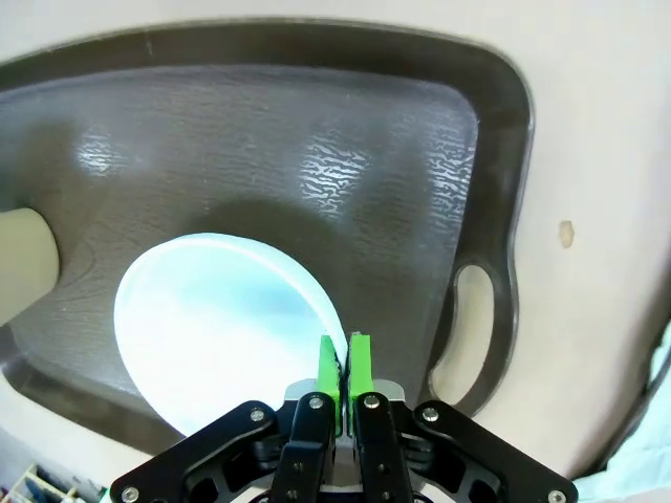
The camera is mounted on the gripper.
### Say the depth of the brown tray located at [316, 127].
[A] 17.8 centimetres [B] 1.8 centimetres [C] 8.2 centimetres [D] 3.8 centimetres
[A] 17.8 centimetres

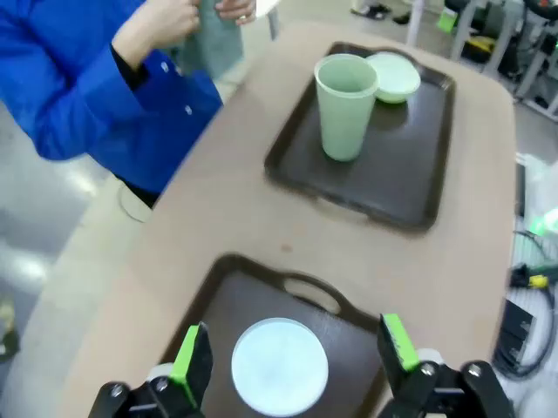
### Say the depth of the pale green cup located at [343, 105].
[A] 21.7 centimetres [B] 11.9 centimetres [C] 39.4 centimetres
[C] 39.4 centimetres

